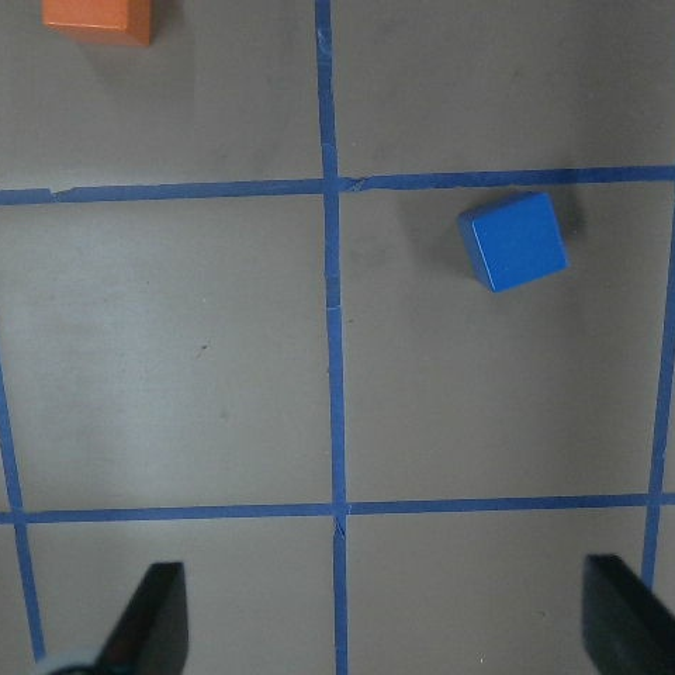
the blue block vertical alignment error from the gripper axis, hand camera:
9.3 centimetres up
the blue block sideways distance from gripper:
9.7 centimetres right
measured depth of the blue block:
39.8 centimetres
